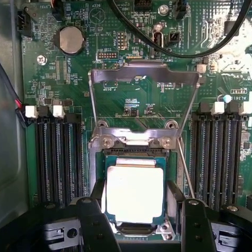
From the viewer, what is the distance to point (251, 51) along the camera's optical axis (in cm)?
16.0

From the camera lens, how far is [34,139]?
165 mm

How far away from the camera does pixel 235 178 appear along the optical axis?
0.546 feet

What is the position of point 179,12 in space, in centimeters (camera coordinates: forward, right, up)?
(14.8, 3.8, 8.0)

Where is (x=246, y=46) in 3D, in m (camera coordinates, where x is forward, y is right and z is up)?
(0.160, 0.092, 0.061)

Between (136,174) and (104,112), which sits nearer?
(136,174)

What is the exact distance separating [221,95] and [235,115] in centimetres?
2.0

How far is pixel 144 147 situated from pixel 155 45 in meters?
0.074

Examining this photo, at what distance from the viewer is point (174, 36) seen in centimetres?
15.2

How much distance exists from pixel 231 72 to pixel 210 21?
42 millimetres

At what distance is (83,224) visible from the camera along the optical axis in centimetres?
8.2

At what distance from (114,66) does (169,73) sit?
2.45 inches

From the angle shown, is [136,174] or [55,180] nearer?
[136,174]

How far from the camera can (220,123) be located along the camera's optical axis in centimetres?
16.1

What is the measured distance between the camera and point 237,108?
0.482ft

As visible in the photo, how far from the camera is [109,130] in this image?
160 mm

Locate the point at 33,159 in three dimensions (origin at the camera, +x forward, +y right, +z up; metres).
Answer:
(0.167, -0.077, -0.028)

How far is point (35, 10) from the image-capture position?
0.517 feet

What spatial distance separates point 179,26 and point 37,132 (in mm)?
138
